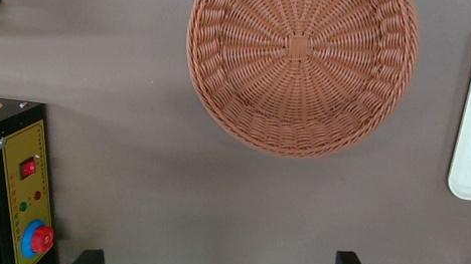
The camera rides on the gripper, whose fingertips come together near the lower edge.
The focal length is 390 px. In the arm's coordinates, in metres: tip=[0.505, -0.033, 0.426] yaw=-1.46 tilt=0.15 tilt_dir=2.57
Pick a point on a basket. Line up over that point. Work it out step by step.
Basket: pixel (303, 41)
Going straight down, the gripper lands at: (268, 88)
Gap right in the picture: about 0.048 m
Gap up in the picture: about 0.065 m
Picture right, in the arm's axes = (cos(yaw), sin(yaw)) = (cos(-1.46), sin(-1.46)) = (0.111, -0.994)
Picture up, in the arm's axes = (-sin(yaw), cos(yaw)) = (0.994, 0.111)
Move = gap right * picture right + gap up * picture up = 0.048 * (0.111, -0.994) + 0.065 * (0.994, 0.111) = (0.070, -0.040) m
Target = tip + move = (0.505, -0.033) + (0.070, -0.040) = (0.575, -0.073) m
Distance to move = sqrt(0.070^2 + (-0.040)^2) = 0.081 m
Already lined up (within 0.02 m)? 0.081 >= 0.02, so no
